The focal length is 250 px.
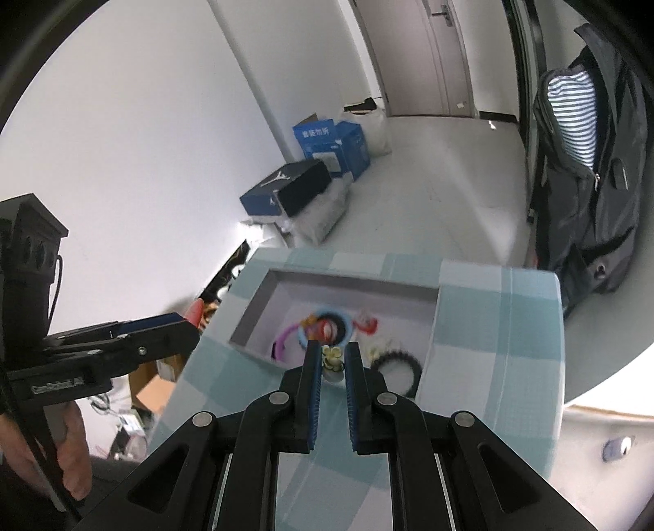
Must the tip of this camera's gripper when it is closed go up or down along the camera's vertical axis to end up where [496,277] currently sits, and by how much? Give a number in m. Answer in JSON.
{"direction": "up", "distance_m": 0.043}

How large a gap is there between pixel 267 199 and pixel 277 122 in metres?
0.554

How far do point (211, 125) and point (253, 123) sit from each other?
235 millimetres

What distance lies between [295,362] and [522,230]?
0.981 m

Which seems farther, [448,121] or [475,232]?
[448,121]

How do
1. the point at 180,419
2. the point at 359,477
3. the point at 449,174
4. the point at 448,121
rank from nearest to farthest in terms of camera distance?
1. the point at 359,477
2. the point at 180,419
3. the point at 449,174
4. the point at 448,121

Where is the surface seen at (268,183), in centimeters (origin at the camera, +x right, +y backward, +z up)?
(-29.8, -106.4, 45.8)

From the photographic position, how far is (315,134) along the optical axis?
115.9cm

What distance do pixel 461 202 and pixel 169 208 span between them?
122.9 cm

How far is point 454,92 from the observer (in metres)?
1.510

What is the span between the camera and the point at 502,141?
1.233 meters

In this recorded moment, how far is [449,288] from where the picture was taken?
0.259 m

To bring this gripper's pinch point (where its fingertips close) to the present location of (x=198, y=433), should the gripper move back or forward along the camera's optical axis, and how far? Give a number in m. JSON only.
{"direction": "back", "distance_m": 0.072}

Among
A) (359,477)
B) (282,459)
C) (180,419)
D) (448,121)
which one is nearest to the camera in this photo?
(359,477)

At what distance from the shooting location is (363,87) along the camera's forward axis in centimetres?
170.5

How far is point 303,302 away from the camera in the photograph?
307 mm

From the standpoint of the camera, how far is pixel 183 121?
0.725 m

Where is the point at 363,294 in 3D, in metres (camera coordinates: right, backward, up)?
(0.029, -0.248, -0.011)

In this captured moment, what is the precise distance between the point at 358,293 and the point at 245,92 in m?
1.210

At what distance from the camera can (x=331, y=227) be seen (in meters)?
1.067

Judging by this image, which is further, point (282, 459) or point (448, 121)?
point (448, 121)

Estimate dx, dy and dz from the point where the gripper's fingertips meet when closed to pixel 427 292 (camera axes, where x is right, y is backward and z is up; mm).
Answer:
(78, -75, 29)

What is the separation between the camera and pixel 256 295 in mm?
261

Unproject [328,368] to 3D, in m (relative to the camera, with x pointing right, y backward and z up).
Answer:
(-0.003, -0.125, -0.044)

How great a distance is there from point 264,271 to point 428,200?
0.931 metres

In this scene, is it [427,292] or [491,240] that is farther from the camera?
[491,240]

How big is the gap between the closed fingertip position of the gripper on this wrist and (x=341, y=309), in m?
0.154
